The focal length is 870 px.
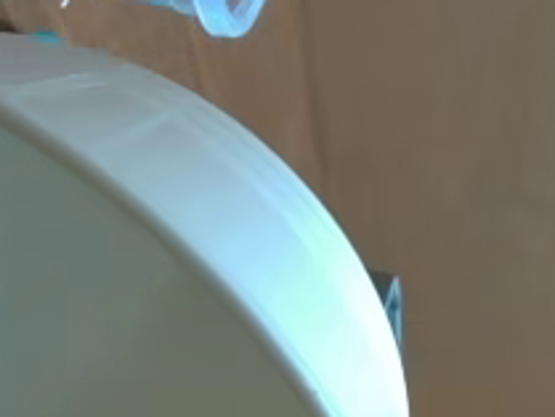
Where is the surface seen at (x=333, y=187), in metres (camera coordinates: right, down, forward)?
(0.056, -0.020, 0.836)

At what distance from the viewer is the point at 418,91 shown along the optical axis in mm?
686

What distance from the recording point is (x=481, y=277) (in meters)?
0.889

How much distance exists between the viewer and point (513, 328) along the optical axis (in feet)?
3.131

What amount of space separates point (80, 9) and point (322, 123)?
41.4 cm

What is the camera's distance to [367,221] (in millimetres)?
871

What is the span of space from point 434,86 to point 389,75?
0.037 meters

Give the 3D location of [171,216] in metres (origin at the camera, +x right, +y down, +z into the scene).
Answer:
(-0.008, 0.001, 0.073)

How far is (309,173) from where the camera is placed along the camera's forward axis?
768 mm

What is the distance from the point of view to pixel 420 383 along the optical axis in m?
1.166

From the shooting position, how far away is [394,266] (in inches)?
36.36

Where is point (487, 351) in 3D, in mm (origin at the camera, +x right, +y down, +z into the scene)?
(256, 175, 1027)

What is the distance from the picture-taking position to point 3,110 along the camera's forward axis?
73 mm

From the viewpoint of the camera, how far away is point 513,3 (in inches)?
22.96
